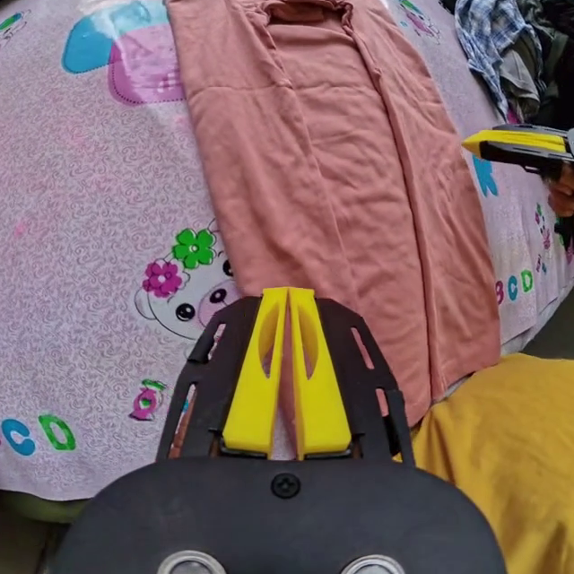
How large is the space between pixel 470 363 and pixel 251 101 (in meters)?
0.40

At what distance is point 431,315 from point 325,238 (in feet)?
0.48

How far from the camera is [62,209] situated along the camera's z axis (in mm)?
153

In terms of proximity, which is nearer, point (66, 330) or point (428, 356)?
point (66, 330)

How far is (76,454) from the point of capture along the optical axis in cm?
15.2

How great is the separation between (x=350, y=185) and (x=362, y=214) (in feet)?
0.10

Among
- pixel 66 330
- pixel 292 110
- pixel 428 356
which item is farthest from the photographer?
pixel 428 356

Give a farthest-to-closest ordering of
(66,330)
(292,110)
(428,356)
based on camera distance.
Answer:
(428,356)
(292,110)
(66,330)

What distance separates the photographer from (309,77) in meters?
0.20

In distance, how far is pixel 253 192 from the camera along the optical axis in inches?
7.46

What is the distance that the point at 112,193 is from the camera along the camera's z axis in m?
0.17

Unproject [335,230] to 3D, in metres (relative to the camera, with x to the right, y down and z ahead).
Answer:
(0.042, -0.049, 0.211)

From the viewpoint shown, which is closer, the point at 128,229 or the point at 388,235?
the point at 128,229

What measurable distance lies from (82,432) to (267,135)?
0.31m

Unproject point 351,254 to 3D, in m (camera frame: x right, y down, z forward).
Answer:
(0.056, -0.029, 0.216)

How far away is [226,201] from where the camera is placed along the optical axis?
184 millimetres

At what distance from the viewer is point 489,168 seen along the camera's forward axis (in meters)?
0.31

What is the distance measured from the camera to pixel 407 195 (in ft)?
0.77

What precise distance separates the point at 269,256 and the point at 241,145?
94mm

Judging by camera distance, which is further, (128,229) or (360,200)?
(360,200)

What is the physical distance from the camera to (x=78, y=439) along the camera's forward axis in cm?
15.4

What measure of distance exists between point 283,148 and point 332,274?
116mm

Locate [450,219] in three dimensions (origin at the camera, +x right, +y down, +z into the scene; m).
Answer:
(0.197, -0.082, 0.261)
